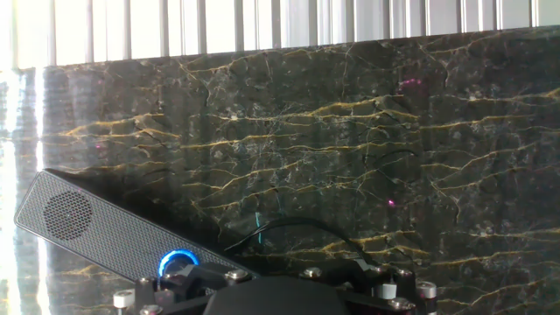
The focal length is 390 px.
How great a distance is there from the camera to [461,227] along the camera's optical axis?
0.430 metres

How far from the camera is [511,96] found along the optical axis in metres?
0.431

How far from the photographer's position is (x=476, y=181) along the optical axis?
430mm

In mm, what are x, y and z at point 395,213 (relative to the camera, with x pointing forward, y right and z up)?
(428, 122, -65)

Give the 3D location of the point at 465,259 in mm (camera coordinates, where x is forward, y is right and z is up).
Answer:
(430, 198, -114)

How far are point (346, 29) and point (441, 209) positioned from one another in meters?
0.220

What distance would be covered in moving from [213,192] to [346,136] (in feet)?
0.509

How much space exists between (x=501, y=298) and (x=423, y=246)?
103mm

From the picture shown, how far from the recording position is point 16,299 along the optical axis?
1.375 ft

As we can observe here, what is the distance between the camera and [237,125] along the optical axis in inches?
16.69

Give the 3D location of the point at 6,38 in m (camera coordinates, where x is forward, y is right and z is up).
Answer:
(0.423, -0.296, 0.124)

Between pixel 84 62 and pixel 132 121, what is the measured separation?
8.1cm

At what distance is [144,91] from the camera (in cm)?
42.2

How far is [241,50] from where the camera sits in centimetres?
42.7

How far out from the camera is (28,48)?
1.388 ft

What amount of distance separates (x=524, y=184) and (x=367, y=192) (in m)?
0.172

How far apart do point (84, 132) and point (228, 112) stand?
0.154 m

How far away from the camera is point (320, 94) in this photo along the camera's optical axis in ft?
1.397
